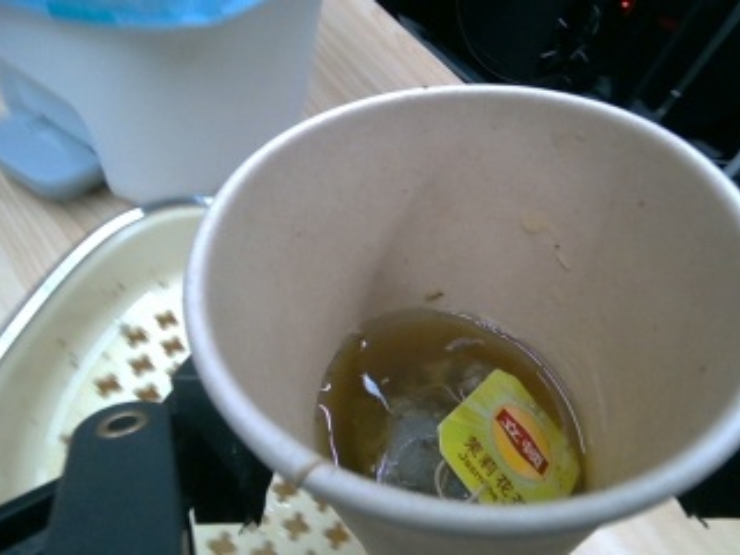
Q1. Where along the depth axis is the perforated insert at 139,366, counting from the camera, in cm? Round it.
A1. ~17cm

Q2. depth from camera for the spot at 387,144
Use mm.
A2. ~96mm

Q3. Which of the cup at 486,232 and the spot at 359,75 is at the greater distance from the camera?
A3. the spot at 359,75

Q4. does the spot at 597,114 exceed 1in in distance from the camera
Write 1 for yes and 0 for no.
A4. 1

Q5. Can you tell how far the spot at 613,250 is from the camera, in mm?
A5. ~91mm

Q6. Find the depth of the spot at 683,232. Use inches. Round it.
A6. ~3in

